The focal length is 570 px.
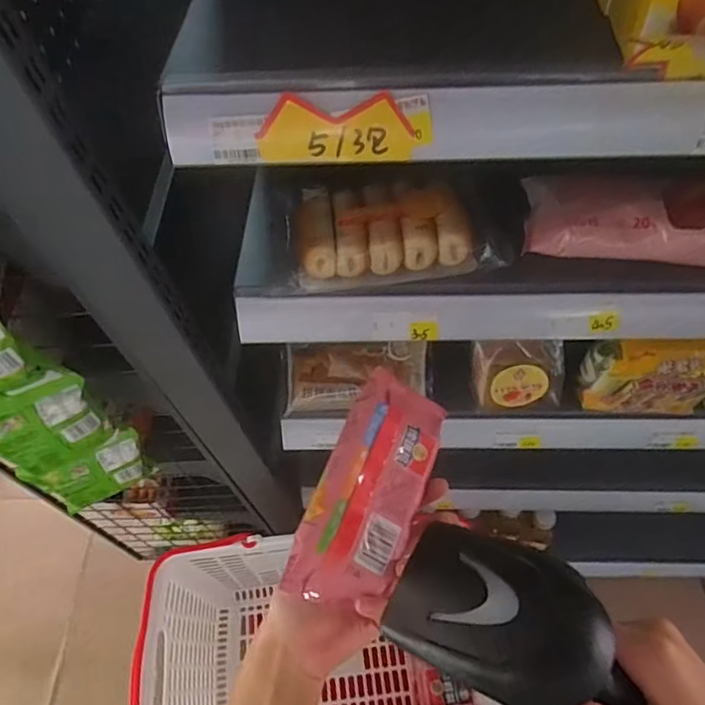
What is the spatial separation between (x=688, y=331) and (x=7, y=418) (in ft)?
2.151

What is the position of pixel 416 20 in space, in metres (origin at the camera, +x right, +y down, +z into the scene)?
(0.078, -0.402, 0.688)

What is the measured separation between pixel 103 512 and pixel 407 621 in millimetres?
830

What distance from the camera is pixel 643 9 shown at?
1.060ft

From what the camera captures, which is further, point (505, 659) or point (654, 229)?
point (654, 229)

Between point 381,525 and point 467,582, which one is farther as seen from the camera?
point 381,525

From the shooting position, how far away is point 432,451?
15.42 inches

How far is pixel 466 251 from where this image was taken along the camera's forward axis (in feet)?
1.652

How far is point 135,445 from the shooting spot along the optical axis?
25.25 inches

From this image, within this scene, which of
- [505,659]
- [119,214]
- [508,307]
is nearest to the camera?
[505,659]

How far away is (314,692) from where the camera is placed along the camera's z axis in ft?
1.174

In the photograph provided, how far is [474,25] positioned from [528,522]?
0.821m

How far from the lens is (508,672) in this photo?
0.252m

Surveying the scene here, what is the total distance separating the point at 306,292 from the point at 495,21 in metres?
0.407

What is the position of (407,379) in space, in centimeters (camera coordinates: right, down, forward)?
(6.7, 3.3, 69.4)

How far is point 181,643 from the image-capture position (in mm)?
738

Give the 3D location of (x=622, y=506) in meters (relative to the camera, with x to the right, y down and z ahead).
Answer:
(0.444, 0.254, 0.934)

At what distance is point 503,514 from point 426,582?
2.595 feet

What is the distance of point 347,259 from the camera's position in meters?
0.498

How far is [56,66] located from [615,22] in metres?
0.409

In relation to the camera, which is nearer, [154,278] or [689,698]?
[689,698]

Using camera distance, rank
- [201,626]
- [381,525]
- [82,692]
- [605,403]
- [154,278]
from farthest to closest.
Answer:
[82,692] → [201,626] → [605,403] → [154,278] → [381,525]

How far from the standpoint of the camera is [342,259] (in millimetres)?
500
